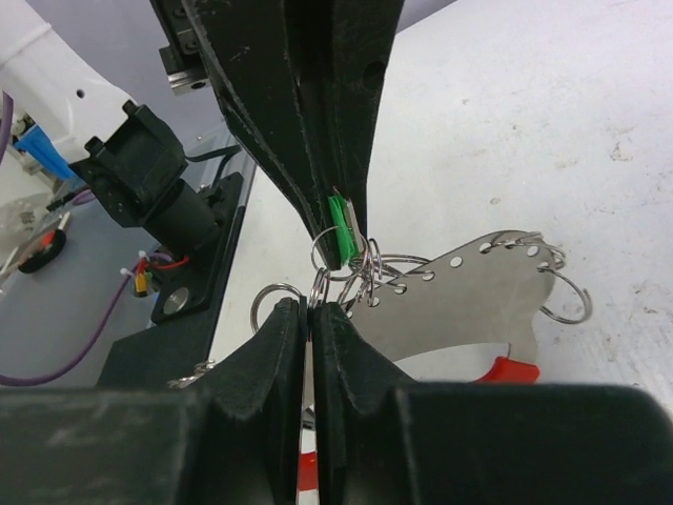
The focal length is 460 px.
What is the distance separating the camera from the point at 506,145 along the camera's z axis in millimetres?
344

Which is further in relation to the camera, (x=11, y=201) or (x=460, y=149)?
(x=11, y=201)

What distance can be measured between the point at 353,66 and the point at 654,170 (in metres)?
0.225

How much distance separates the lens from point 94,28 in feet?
1.994

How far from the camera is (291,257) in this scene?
390 millimetres

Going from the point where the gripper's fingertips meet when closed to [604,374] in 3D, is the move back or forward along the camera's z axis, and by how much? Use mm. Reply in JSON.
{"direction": "forward", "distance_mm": 62}

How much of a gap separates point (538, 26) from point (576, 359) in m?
0.341

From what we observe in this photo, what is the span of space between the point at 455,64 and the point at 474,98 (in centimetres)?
7.7

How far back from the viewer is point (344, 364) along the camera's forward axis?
0.289 ft

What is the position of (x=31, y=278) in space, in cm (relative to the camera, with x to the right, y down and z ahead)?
(-48.7, 4.1, 70.4)

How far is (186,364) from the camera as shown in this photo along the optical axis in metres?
0.365

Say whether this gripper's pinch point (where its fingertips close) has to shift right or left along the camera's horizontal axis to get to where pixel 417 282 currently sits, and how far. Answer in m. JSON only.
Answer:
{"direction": "right", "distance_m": 0.035}

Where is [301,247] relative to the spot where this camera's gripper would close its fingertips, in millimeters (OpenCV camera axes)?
(-22, -22, 244)

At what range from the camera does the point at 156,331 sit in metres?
0.420

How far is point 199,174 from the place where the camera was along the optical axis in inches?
24.36

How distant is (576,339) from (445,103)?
26.8 centimetres

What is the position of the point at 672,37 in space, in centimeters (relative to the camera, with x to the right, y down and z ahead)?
(23.8, -15.2, 32.8)

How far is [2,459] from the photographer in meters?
0.029

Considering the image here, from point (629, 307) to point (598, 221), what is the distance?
59 millimetres

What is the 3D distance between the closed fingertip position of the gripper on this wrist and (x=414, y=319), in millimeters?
37

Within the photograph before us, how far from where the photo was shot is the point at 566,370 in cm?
22.0

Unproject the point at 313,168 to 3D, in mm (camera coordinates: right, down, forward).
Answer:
(-7, -27, 148)

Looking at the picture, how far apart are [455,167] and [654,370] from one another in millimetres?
200

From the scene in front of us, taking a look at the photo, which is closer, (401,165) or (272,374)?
(272,374)

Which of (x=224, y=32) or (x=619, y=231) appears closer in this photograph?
(x=224, y=32)

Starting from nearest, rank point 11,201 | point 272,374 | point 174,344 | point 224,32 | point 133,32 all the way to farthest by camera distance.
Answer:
point 272,374, point 224,32, point 174,344, point 133,32, point 11,201

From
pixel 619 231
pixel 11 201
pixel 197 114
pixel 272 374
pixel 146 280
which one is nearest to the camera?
pixel 272 374
